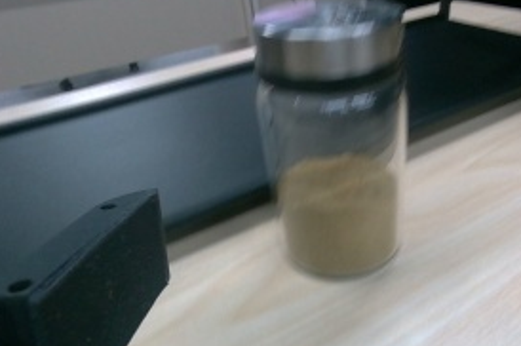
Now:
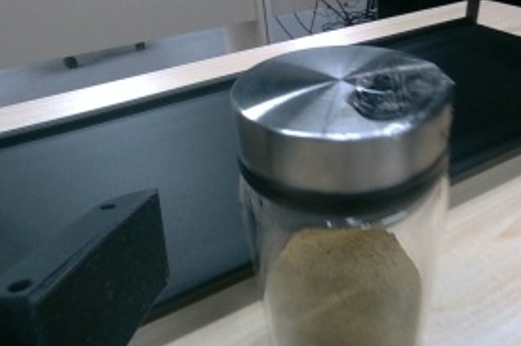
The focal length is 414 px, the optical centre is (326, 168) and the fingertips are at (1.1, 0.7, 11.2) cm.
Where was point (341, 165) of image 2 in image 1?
[327, 59]
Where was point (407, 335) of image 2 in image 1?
[387, 217]
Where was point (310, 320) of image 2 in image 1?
[313, 204]
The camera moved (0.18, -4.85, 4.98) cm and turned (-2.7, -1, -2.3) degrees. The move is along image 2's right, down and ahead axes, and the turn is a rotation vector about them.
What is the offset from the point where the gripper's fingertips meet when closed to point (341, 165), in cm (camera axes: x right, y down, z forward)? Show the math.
In image 1: (327, 59)
Lens distortion: small
Corrected for the turn = (327, 59) rotated by (2.7, 1, 2.3) degrees = (339, 38)
Parallax in y = 38 - 165 = -127 px
Pixels from centre = 38 - 168 = -130 px
Depth = (focal length * move down - pixels from centre * move ahead) / parallax = (414 * (-4.85) - (-130) * 4.98) / (-127) = (-2007.9 - (-647.4)) / (-127) = -1360.5 / (-127) = 10.7 cm
Right of the camera = (x - centre x) * depth / focal length = (341 - 326) * 10.7 / 414 = 0.4 cm
Down from the camera = (y - centre y) * depth / focal length = (165 - 168) * 10.7 / 414 = -0.1 cm
From the fingertips = (right, down, depth) - fingertips = (0.4, -0.1, 10.7) - (1.1, 0.7, 11.2) = (-0.7, -0.8, -0.5) cm
Would the fingertips close on that exact spot? yes
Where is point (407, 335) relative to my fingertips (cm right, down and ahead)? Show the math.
In image 1: (387, 217)
Lens distortion: small
Corrected for the turn = (387, 217) rotated by (2.7, 1, 2.3) degrees = (392, 200)
Parallax in y = 200 - 335 = -135 px
Pixels from centre = 200 - 168 = 32 px
Depth = (focal length * move down - pixels from centre * move ahead) / parallax = (414 * (-4.85) - 32 * 4.98) / (-135) = (-2007.9 - 159.36) / (-135) = -2167.26 / (-135) = 16.1 cm
Right of the camera = (x - centre x) * depth / focal length = (407 - 326) * 16.1 / 414 = 3.2 cm
Down from the camera = (y - centre y) * depth / focal length = (335 - 168) * 16.1 / 414 = 6.5 cm
From the fingertips = (right, down, depth) - fingertips = (3.2, 6.5, 16.1) - (1.1, 0.7, 11.2) = (2.1, 5.8, 4.9) cm
Would the fingertips close on that exact spot? no
